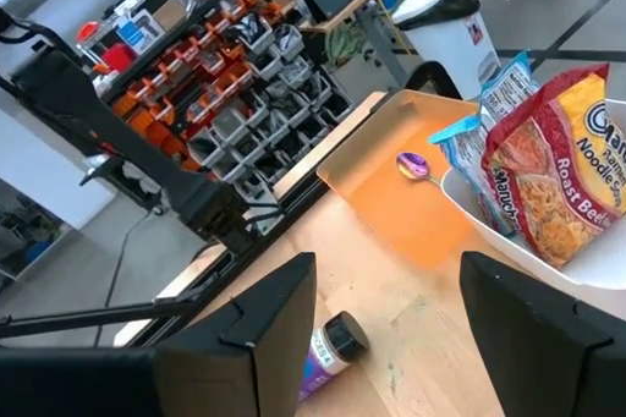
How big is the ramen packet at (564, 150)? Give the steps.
True size ≈ 11.5 cm
Endpoints: (524, 102), (619, 218)
Size in pixels = sqrt((619 - 524)^2 + (218 - 102)^2) = 150 px
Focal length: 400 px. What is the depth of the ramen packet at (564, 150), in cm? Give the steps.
Distance = focal length * true size / size in pixels = 400 * 11.5 / 150 = 30.7 cm
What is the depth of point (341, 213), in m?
0.60
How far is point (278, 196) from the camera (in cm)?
75.5
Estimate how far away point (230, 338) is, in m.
0.06
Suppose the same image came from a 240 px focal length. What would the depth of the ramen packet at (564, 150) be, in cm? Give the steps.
Distance = focal length * true size / size in pixels = 240 * 11.5 / 150 = 18.4 cm
